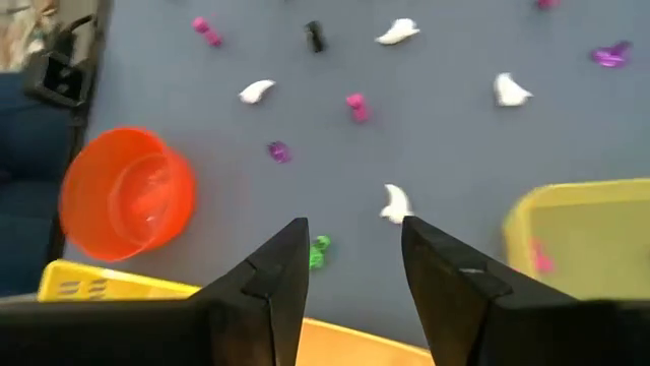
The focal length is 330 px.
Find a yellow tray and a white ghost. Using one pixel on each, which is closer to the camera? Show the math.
Yellow tray: at (335, 346), depth ~ 26.1 cm
White ghost: at (402, 29), depth ~ 29.1 cm
Compare the depths: 26.1 < 29.1
Answer: yellow tray
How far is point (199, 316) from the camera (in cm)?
3.5
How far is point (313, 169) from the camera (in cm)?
29.5
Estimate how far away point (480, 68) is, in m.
0.28
